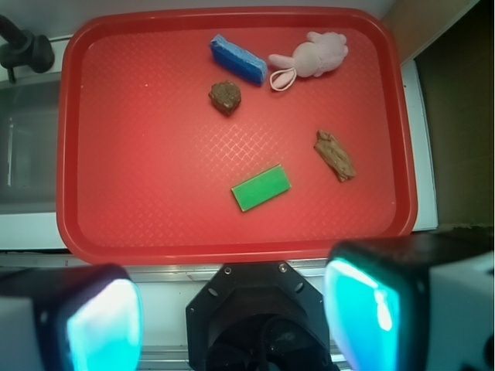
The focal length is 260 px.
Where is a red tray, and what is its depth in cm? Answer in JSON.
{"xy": [155, 233], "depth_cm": 28.9}
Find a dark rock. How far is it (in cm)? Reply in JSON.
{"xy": [225, 97], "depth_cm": 27.8}
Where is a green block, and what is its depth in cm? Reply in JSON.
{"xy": [262, 188], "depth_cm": 28.8}
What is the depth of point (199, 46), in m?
0.309
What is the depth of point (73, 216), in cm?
28.5
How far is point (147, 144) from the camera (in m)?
0.297
